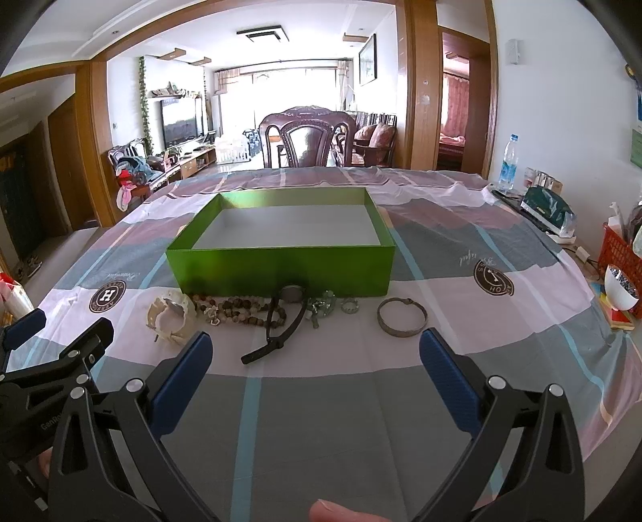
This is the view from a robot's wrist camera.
pixel (135, 202) depth value:
2.495 meters.
distance camera to pixel (228, 439):
0.156 meters.
camera distance difference pixel (412, 248) vs pixel (188, 274):
0.108 meters.
depth at pixel (197, 163):
3.871 meters.
estimated 3D distance, pixel (188, 274) to pixel (228, 439):
0.200 meters.
range to pixel (454, 264):
0.352 meters.
